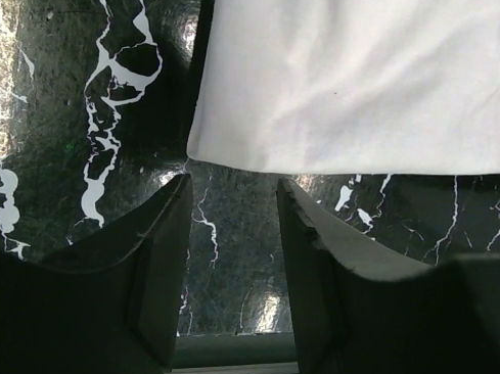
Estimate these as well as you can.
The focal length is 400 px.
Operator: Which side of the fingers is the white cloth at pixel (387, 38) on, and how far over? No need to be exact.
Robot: 0.06 m to the right
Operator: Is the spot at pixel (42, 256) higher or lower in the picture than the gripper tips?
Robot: lower
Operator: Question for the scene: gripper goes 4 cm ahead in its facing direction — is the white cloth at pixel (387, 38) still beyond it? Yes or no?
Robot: yes
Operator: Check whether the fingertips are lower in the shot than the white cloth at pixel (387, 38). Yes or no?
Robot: yes
